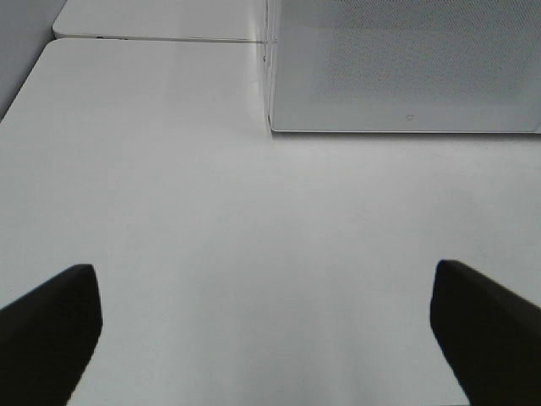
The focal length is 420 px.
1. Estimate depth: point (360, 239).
~421mm.
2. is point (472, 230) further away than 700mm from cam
No.
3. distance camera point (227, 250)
~411mm.
